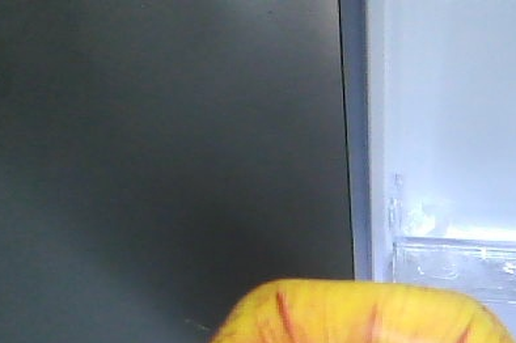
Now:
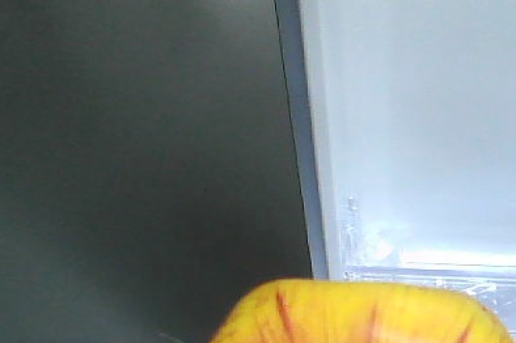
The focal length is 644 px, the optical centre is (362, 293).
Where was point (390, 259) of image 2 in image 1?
[434, 234]
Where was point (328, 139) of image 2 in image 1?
[383, 111]
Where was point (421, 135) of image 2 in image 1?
[470, 110]
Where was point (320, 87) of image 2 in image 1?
[380, 58]
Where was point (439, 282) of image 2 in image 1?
[483, 253]
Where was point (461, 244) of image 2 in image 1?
[502, 221]
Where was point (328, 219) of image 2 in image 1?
[376, 192]
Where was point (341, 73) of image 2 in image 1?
[399, 47]
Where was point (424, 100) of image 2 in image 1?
[476, 74]
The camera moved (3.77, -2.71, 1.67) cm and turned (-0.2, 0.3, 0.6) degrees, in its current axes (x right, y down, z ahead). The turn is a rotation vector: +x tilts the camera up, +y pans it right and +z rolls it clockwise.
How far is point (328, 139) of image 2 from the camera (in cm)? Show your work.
In image 1: (383, 111)
Lens distortion: small
Without the rotation = (383, 111) rotated by (0.2, -0.3, -0.6) degrees = (378, 108)
Shift in x = 378 - 328 = 50 px
Pixels from centre = 378 - 362 = 16 px
Depth = (focal length * move right - pixels from centre * move ahead) / shift = (644 * 3.77 - 16 * 1.67) / 50 = (2427.88 - 26.72) / 50 = 2401.16 / 50 = 48.0 cm
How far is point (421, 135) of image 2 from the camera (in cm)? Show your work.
In image 1: (470, 110)
Lens distortion: small
Without the rotation = (470, 110) rotated by (0.2, -0.3, -0.6) degrees = (465, 107)
Shift in x = 465 - 421 = 44 px
Pixels from centre = 465 - 362 = 103 px
Depth = (focal length * move right - pixels from centre * move ahead) / shift = (644 * 3.77 - 103 * 1.67) / 44 = (2427.88 - 172.01) / 44 = 2255.87 / 44 = 51.3 cm
